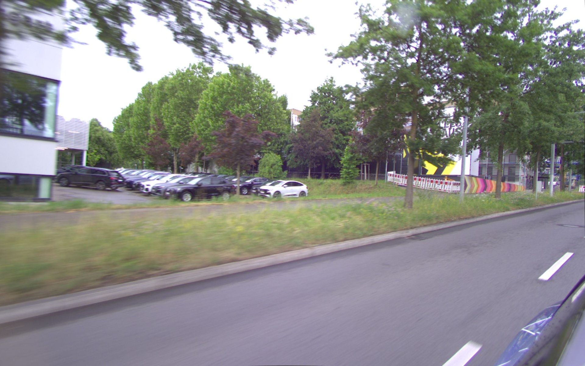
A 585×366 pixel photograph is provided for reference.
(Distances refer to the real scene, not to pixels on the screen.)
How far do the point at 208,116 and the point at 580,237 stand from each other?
122ft

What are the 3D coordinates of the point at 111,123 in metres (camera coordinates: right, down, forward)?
(-42.89, -13.07, 73.46)

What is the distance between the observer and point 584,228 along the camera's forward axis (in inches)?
400

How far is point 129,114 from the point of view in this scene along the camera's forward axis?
2786 inches

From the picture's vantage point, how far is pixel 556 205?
20.8 metres

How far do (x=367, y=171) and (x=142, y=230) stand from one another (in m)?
32.5

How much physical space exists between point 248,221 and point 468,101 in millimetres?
11512

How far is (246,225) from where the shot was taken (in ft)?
23.7

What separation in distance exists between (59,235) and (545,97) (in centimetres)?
2251

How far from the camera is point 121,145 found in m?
72.0

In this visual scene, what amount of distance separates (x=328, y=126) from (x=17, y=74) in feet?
99.2

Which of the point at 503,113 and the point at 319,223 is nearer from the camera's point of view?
the point at 319,223

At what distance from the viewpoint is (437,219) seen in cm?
1020

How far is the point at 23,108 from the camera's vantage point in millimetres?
20060

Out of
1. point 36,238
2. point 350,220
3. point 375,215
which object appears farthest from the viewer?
point 375,215

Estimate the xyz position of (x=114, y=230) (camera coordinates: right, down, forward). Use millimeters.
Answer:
(-3279, 914, 5691)

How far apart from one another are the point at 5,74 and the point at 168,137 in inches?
2276

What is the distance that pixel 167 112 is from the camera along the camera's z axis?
50.3m

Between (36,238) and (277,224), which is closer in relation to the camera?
(36,238)

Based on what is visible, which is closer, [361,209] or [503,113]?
[361,209]

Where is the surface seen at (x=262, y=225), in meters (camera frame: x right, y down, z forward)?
(-0.64, 1.09, 7.44)

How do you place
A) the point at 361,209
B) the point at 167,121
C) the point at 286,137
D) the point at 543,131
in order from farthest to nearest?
the point at 167,121, the point at 286,137, the point at 543,131, the point at 361,209

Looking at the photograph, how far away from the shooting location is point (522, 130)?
17.7 meters
